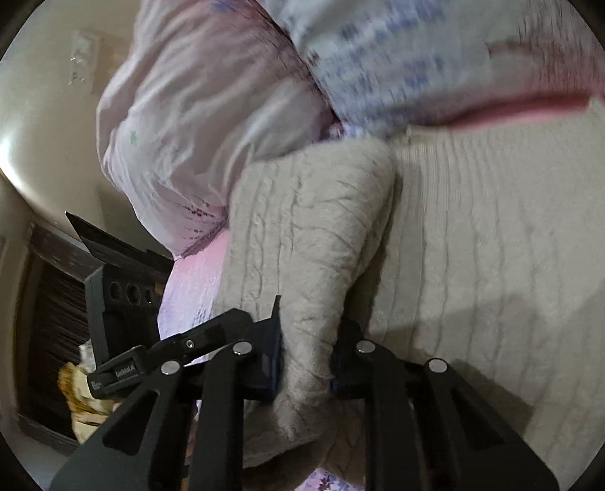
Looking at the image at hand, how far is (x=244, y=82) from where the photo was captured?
17.5 cm

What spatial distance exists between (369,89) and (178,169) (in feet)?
0.719

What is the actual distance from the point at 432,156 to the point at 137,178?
36.4 centimetres

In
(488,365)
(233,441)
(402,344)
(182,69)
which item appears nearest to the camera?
(233,441)

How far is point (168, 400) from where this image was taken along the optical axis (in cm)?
5.1

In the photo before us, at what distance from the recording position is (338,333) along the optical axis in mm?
87

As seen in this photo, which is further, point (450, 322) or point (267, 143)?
point (267, 143)

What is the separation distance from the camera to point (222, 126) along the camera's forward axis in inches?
8.07

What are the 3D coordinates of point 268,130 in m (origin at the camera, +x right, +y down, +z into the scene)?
(-0.032, -0.109, 0.205)

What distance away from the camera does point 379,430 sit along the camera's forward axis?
0.147ft

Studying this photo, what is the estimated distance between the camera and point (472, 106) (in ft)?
0.378

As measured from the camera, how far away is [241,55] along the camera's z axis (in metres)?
0.157

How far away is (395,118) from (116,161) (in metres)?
0.398

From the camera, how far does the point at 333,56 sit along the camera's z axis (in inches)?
5.57

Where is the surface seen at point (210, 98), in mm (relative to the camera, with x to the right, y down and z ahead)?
(-87, -138, 181)

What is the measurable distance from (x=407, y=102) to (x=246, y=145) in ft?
0.511

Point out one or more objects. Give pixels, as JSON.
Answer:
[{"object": "cream wall", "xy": [46, 146]}, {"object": "sweater", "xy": [313, 243]}]

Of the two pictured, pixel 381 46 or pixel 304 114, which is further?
pixel 304 114
